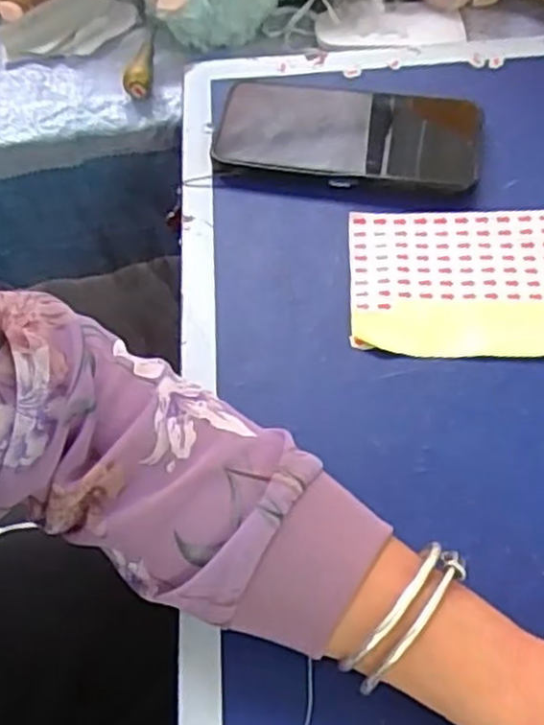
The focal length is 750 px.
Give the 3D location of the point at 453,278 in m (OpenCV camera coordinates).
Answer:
(0.104, -0.048, 0.441)

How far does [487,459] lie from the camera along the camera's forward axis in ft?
1.260

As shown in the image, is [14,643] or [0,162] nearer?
[14,643]

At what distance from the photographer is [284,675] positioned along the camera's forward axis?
12.75 inches

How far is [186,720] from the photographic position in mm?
322

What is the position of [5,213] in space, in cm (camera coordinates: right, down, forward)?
(-21.0, -11.7, 59.1)

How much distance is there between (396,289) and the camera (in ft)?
1.434

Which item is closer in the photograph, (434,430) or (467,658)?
(467,658)

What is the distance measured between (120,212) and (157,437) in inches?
13.28

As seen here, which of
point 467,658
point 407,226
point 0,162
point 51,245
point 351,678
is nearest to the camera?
point 467,658

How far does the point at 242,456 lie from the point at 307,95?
0.302 metres

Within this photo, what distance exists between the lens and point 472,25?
58.1 centimetres

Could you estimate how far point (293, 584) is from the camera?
30.2 cm

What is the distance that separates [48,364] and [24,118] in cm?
30.1

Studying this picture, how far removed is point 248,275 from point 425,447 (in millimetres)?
142

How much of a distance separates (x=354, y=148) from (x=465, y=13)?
15.7cm

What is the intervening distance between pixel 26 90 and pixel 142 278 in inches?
7.25

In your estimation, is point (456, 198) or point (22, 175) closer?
point (456, 198)

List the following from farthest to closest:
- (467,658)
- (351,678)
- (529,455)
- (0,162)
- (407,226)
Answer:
1. (0,162)
2. (407,226)
3. (529,455)
4. (351,678)
5. (467,658)

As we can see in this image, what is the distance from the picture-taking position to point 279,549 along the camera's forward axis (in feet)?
0.983

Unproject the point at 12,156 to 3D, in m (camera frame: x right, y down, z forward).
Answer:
(-0.188, -0.149, 0.545)

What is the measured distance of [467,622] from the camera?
28.5 centimetres

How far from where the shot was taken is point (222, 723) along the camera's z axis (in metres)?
0.320
